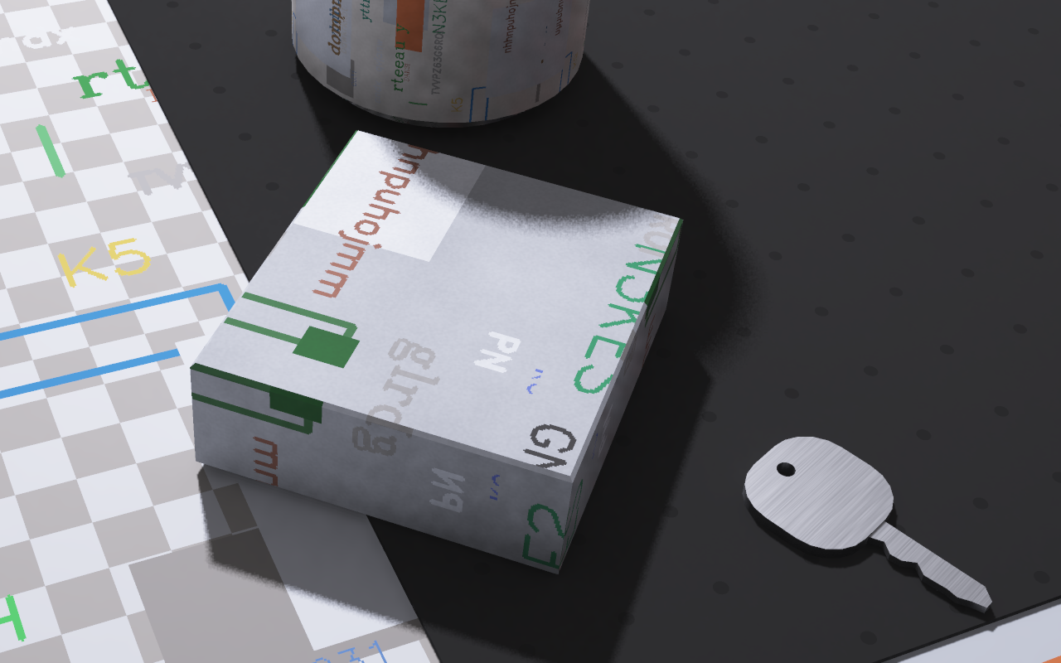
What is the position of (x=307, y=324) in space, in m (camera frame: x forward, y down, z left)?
(0.340, -0.001, 0.044)

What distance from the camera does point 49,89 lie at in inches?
17.24

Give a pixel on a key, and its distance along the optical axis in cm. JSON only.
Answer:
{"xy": [842, 512], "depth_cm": 35.0}

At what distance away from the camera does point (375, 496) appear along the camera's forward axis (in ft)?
1.10

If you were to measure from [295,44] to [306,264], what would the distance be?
0.11 metres

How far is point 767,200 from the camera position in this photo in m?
0.43

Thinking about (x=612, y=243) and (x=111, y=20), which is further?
(x=111, y=20)

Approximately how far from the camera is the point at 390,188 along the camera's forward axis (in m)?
0.37

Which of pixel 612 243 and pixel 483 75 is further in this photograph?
pixel 483 75

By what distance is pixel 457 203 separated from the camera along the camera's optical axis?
0.37 m

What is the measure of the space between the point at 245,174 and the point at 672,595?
0.16 metres

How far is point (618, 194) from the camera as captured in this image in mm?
425

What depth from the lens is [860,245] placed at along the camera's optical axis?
1.375 feet

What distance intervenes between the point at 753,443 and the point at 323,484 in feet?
0.30

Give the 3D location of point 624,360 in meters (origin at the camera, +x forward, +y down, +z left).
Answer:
(0.342, 0.006, -0.019)

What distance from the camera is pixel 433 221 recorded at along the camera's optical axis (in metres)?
0.37

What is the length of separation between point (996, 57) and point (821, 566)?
20.5cm
